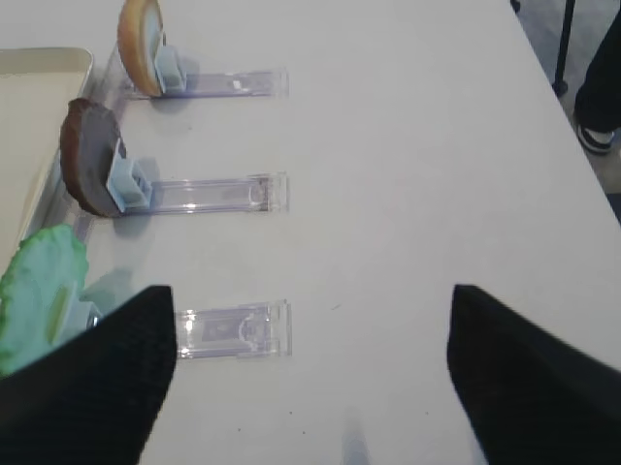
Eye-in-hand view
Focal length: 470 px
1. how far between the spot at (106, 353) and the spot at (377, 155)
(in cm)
37.8 cm
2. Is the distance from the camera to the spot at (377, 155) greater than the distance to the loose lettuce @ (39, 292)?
yes
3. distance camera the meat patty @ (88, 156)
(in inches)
13.6 in
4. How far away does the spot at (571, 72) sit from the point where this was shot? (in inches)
67.8 in
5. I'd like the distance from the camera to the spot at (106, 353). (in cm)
8.5 cm
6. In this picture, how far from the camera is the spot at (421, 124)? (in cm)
46.3 cm
